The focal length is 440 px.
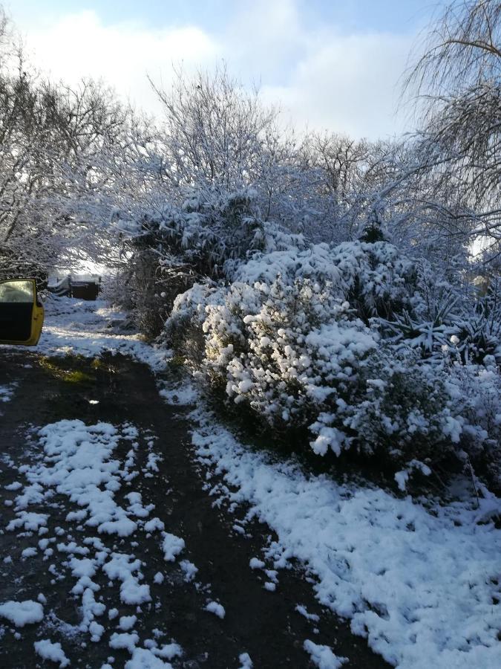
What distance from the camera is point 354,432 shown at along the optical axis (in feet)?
14.9

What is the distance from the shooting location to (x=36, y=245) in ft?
51.9

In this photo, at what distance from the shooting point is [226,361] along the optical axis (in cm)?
605

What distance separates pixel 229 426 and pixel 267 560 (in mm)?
2706

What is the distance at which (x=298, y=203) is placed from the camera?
12.6 metres

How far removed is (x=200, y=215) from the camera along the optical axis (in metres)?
10.5

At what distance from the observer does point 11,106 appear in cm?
1603

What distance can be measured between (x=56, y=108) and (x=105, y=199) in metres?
13.2

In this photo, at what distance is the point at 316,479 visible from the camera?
448cm

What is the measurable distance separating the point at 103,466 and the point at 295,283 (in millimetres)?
3254

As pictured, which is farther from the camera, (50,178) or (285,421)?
(50,178)

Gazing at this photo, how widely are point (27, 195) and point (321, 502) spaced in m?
15.3

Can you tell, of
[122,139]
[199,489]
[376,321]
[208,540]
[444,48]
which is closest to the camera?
[208,540]

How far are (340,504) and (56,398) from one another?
479 cm

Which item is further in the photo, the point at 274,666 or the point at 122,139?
the point at 122,139

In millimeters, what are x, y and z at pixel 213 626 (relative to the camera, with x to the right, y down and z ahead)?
(-235, 1843, 2762)

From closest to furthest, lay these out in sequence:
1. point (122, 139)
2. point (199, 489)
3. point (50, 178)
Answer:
point (199, 489), point (122, 139), point (50, 178)

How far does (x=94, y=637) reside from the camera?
99.5 inches

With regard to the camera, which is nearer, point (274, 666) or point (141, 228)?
point (274, 666)

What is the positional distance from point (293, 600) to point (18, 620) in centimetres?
175

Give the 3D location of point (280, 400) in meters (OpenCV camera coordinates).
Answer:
(0.33, 0.74, 4.90)

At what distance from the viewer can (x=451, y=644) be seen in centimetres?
260

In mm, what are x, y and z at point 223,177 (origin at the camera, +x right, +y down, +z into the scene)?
(-742, -4239, 11789)
